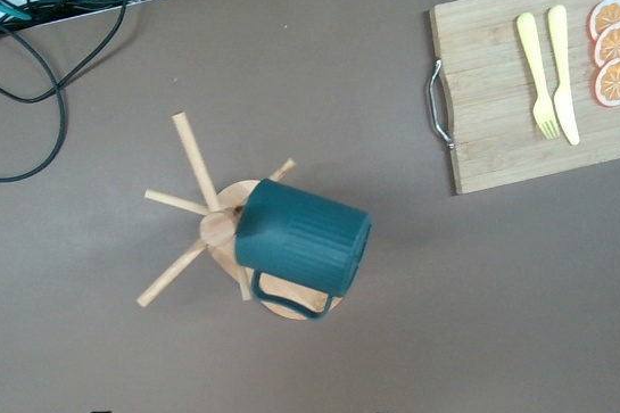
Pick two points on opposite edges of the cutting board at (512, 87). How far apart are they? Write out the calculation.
Physical size ≈ 19.9 cm
Opposite edges: (446, 99), (596, 72)
Size in the image = √((596 − 446)² + (99 − 72)²) = 152 px
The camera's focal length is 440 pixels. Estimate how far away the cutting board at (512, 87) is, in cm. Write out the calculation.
Distance from the camera = focal length × physical size ÷ size in the image = 440 × 19.9 ÷ 152 = 57.6 cm
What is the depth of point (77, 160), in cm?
57.4
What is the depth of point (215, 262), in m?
0.603
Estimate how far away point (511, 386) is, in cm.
65.4
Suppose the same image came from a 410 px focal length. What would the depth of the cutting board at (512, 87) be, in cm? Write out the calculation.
Distance from the camera = focal length × physical size ÷ size in the image = 410 × 19.9 ÷ 152 = 53.7 cm
